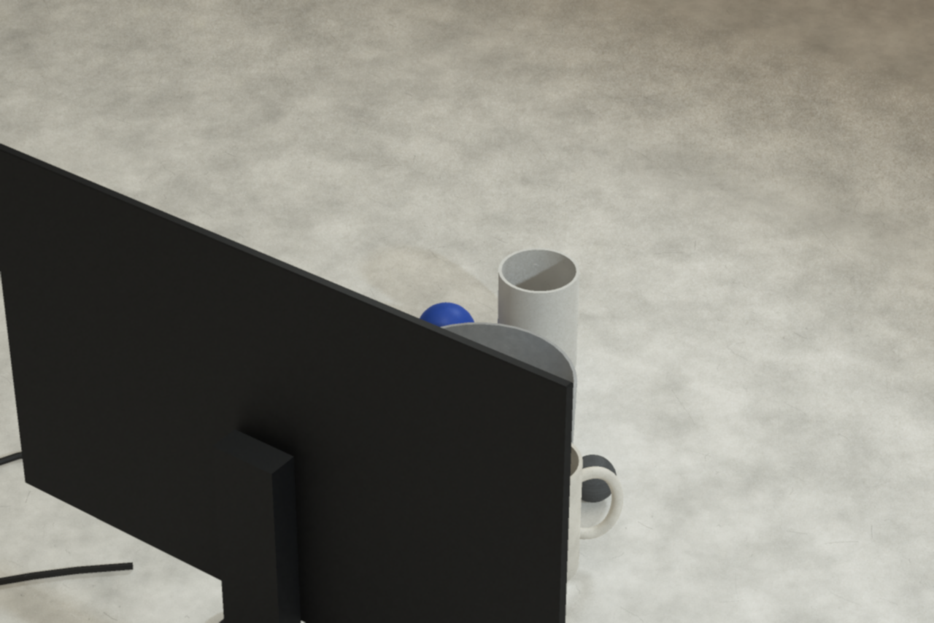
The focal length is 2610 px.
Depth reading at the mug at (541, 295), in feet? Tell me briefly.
Looks like 8 feet.
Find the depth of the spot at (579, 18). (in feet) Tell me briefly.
10 feet or so.
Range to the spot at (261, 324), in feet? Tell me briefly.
It's 6 feet away.
